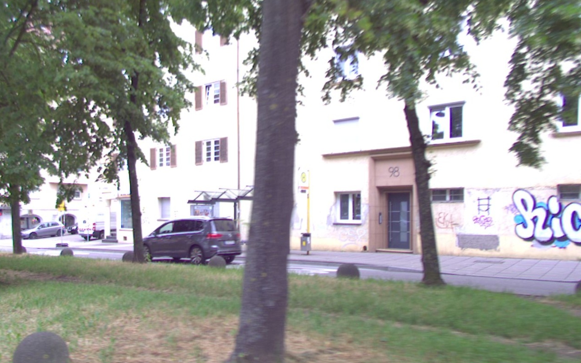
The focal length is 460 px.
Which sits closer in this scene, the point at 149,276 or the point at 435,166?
the point at 435,166

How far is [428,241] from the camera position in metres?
8.09

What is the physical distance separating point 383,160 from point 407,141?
122cm

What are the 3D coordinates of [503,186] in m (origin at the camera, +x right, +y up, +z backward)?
(7.20, -0.21, -16.80)

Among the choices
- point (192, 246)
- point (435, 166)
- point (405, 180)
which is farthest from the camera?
point (405, 180)

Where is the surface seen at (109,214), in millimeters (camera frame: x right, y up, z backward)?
(-12556, -2176, -30487)

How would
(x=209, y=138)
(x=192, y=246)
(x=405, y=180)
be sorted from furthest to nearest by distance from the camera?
(x=209, y=138) > (x=405, y=180) > (x=192, y=246)

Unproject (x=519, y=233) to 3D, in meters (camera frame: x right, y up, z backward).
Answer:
(7.61, -1.73, -16.47)

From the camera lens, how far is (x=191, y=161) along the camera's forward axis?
25423 millimetres

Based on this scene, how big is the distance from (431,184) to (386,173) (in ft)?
35.9

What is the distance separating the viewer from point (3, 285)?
333 inches

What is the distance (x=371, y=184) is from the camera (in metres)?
19.4

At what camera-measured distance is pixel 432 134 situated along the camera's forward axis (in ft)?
27.9

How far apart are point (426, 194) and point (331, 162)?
12.3m

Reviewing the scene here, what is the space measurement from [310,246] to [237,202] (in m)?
4.51

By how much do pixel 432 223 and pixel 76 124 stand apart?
7.73m

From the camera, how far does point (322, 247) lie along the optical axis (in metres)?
20.5

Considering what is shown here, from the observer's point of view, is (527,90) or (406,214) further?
(406,214)

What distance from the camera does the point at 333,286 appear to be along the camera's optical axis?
772cm

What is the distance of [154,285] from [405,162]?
1298 centimetres

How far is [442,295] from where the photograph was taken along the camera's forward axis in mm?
6431

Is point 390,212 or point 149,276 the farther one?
point 390,212

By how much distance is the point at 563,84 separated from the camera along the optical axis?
7.25m
